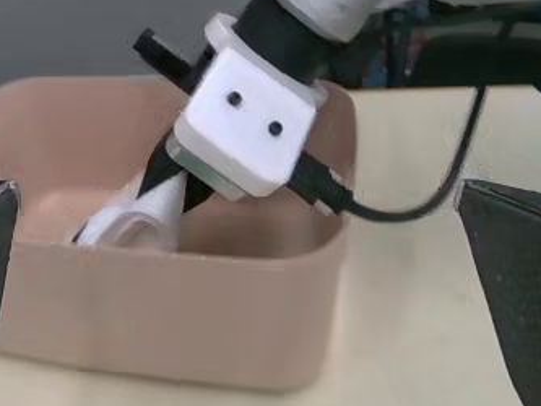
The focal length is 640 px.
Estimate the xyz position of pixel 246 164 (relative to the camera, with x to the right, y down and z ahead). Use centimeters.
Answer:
(-1.0, -1.5, 25.3)

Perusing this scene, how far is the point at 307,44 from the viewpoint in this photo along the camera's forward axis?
272 mm

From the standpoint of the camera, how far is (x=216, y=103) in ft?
0.824

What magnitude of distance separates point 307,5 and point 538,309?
0.198 m

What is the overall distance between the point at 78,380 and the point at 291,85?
0.190m

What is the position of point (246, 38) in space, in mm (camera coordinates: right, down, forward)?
(-10, -70, 270)

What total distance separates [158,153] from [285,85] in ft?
0.232

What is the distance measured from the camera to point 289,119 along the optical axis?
26.2cm

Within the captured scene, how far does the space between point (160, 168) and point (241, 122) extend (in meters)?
0.058

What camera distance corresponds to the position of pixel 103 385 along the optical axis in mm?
335

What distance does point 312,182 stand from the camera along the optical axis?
0.273 meters

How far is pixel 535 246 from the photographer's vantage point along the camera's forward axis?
86 mm

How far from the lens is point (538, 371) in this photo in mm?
87

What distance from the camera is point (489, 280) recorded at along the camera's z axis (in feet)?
0.329

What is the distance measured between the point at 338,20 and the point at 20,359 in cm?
24.1

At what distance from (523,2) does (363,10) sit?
0.228 feet

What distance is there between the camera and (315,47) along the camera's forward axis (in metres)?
0.274

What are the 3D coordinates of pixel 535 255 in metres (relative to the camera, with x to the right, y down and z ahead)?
(0.033, 0.006, 0.086)
